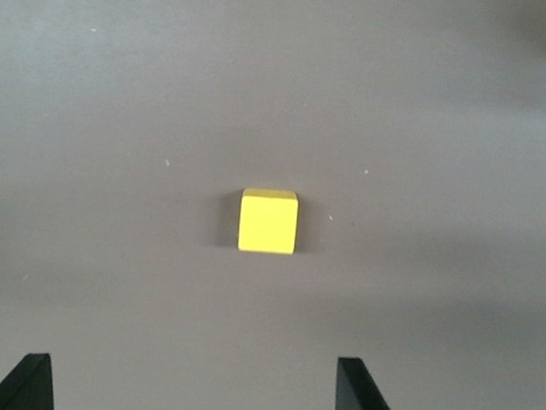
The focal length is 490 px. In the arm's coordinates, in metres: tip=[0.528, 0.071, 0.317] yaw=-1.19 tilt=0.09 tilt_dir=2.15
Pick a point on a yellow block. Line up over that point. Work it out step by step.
Yellow block: pixel (268, 218)
Where the gripper would land: (241, 221)
Offset right in the picture: about 0.024 m
Offset up in the picture: about 0.002 m
Picture right, in the arm's axes = (cos(yaw), sin(yaw)) = (cos(-1.19), sin(-1.19)) = (0.372, -0.928)
Picture up, in the arm's axes = (-sin(yaw), cos(yaw)) = (0.928, 0.372)
Move = offset right * picture right + offset up * picture up = 0.024 * (0.372, -0.928) + 0.002 * (0.928, 0.372) = (0.011, -0.022) m
Target = tip + move = (0.528, 0.071) + (0.011, -0.022) = (0.539, 0.049) m
Distance to move = sqrt(0.011^2 + (-0.022)^2) = 0.025 m
Lined up to begin with (within 0.02 m)? 0.025 >= 0.02, so no
